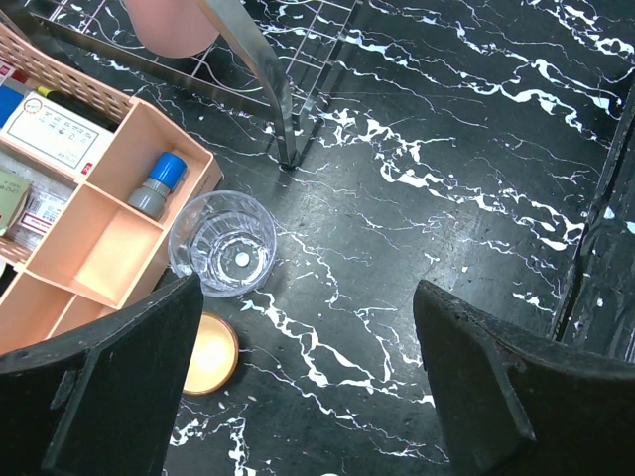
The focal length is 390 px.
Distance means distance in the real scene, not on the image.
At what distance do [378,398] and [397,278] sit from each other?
0.114 metres

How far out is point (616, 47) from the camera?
44.3 centimetres

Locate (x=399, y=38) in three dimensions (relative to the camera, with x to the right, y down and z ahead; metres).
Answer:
(0.102, -0.232, 0.442)

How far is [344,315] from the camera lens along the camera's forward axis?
375 mm

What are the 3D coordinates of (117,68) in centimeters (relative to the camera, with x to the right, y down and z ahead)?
(-21.5, -19.2, 42.9)

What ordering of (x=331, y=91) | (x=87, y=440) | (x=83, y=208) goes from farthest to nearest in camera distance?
1. (x=331, y=91)
2. (x=83, y=208)
3. (x=87, y=440)

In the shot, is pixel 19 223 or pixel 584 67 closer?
pixel 19 223

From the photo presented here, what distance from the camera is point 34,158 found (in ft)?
1.181

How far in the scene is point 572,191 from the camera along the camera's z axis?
404mm

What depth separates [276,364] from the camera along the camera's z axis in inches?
14.33

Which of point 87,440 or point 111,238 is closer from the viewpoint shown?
point 87,440

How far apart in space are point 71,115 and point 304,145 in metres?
0.228

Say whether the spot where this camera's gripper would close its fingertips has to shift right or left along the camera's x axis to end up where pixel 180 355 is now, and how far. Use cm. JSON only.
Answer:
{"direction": "left", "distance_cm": 4.1}

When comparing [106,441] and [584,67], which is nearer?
[106,441]

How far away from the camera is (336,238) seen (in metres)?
0.391

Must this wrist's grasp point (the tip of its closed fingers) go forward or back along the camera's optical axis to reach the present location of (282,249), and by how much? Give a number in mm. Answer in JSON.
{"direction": "forward", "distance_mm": 238}

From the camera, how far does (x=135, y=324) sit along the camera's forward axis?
0.096 metres

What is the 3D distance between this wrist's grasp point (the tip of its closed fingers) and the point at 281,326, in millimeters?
232

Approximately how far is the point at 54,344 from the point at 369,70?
1.397ft

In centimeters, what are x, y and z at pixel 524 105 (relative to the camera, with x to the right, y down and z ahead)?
(23.7, -14.9, 42.5)

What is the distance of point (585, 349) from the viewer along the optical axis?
0.373 meters

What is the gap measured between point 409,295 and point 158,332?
1.001ft

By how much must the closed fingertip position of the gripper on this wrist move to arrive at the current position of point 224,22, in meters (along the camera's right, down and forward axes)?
(-0.048, -0.147, 0.076)

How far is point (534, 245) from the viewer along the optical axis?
1.284 feet

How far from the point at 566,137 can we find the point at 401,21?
0.225 meters

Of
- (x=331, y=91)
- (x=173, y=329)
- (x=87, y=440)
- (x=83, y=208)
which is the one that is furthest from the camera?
(x=331, y=91)

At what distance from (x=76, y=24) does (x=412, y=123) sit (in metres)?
0.398
